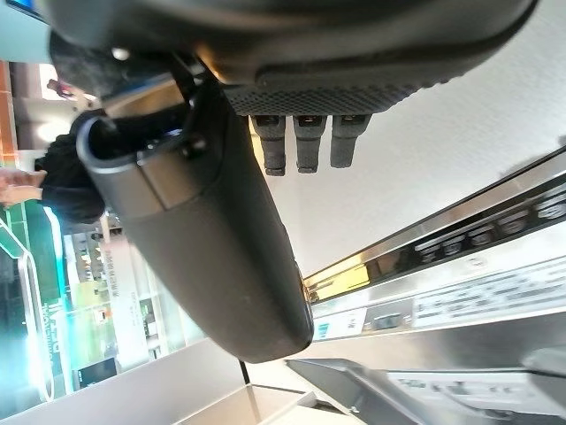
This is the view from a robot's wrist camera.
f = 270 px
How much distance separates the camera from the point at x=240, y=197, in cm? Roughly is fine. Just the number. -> 7
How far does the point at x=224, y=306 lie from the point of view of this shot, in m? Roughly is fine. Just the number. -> 0.09
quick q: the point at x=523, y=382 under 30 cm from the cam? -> Yes.
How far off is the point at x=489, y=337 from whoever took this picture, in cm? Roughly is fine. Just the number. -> 15
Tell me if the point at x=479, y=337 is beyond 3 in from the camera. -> Yes.
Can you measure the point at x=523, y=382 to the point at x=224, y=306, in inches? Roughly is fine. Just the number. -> 7
